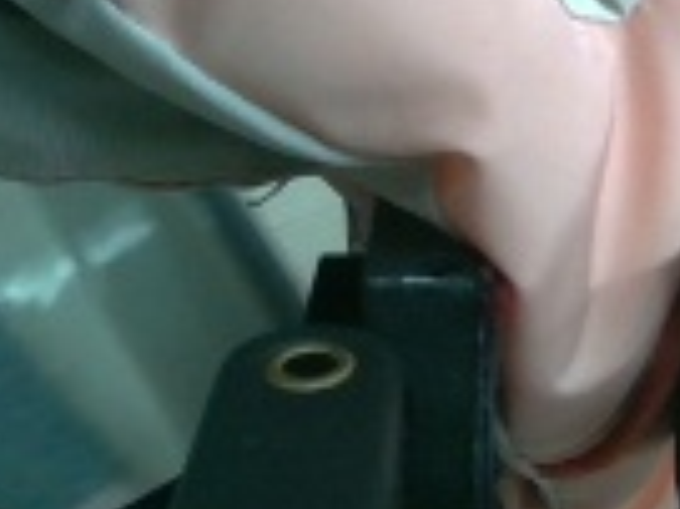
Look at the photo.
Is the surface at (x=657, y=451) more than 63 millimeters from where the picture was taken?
yes
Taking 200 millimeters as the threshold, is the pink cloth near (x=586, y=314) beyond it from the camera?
no
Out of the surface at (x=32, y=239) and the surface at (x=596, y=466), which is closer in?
the surface at (x=596, y=466)
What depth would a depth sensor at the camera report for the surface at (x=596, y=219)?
82 millimeters
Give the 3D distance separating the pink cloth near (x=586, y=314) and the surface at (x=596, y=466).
16 millimeters
